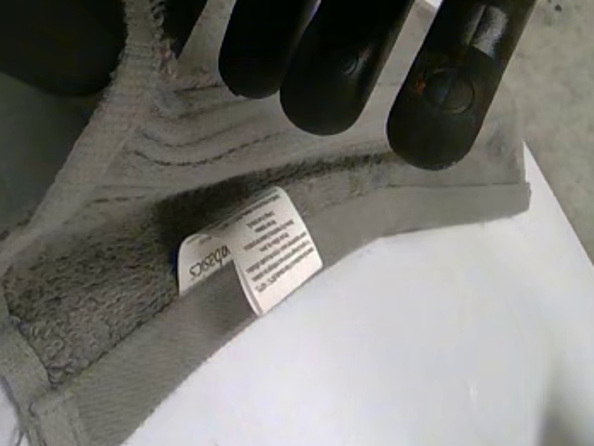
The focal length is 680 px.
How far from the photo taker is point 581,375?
43.9cm

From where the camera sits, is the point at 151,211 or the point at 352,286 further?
the point at 352,286

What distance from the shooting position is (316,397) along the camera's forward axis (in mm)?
212

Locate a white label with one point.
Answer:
[250,248]

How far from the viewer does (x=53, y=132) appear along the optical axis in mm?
165

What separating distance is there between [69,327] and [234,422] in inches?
2.18

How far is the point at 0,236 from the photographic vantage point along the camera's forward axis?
0.459 feet

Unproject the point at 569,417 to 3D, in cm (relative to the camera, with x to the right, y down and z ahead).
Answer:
(14.4, 10.2, 38.7)

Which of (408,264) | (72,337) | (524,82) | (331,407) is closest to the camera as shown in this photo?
(72,337)

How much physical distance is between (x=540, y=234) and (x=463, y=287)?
0.654 feet

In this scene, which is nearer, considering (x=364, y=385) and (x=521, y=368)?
(x=364, y=385)

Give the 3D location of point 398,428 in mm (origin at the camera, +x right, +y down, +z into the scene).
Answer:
(34, 69, 242)

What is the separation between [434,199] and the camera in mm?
343

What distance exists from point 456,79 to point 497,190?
1.136 ft

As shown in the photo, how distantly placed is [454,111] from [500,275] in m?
0.30

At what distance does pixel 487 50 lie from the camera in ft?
0.37

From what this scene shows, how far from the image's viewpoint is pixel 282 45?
132 millimetres

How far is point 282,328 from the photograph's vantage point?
21.2 centimetres
